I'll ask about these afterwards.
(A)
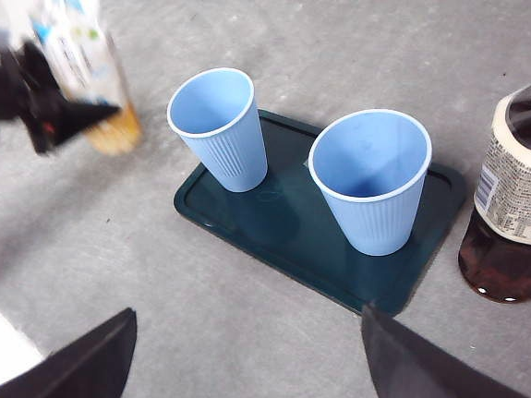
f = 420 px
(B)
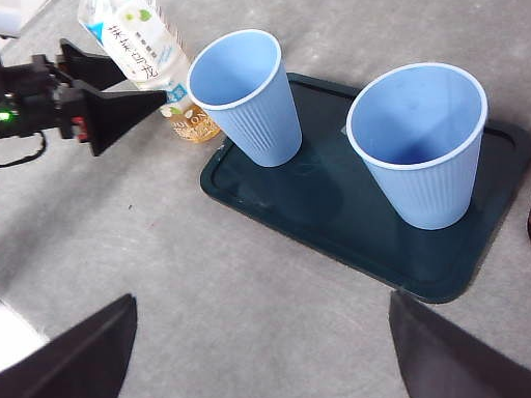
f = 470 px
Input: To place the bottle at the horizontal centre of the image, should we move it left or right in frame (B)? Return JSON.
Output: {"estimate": "right"}
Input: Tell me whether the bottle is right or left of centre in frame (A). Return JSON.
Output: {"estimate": "right"}
